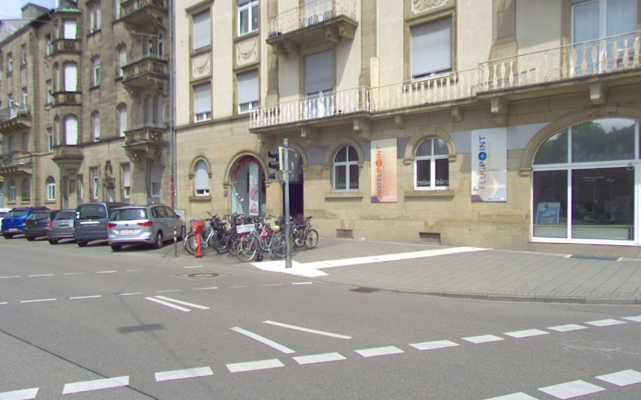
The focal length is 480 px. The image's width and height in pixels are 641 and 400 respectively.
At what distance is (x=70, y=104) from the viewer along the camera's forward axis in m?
33.0

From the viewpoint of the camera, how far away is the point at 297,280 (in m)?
10.6

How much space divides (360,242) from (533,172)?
6.26 metres

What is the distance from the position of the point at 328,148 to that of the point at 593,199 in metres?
10.2

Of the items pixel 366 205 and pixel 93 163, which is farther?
pixel 93 163

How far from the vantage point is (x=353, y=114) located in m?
16.9

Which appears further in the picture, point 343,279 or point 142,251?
point 142,251

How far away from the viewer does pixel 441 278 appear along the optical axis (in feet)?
33.8

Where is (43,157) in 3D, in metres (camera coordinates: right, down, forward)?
(-21.91, -3.30, 37.51)

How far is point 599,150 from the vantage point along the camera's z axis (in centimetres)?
1306

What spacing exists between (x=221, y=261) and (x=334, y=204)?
6097 millimetres

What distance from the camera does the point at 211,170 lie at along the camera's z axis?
23.6 meters

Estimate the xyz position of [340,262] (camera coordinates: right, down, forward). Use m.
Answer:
(0.56, 1.67, 13.01)

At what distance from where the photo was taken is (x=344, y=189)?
1930cm

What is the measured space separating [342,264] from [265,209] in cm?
1043

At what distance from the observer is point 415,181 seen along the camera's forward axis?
54.4 ft

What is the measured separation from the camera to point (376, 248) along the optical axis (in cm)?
1569

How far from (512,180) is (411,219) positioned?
362 cm

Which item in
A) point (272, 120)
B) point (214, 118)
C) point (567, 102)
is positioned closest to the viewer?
point (567, 102)

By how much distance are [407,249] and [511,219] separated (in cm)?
321

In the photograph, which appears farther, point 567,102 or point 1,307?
point 567,102

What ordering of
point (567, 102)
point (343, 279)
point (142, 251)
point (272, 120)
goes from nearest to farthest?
1. point (343, 279)
2. point (567, 102)
3. point (142, 251)
4. point (272, 120)

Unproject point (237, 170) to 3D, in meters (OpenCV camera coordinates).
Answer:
(-4.01, -1.35, 22.93)
